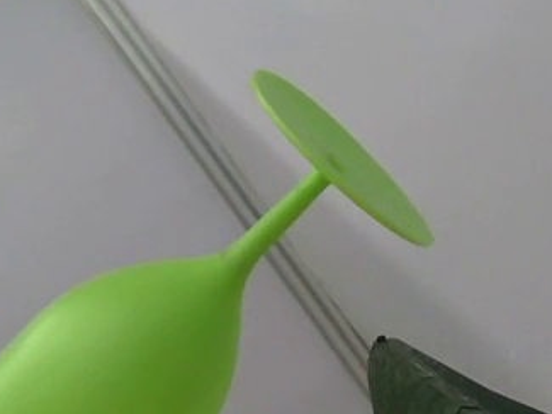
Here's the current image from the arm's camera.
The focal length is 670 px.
side offset the green stem (millimetres; positive means right): +22
the green stem depth value (millimetres): 222
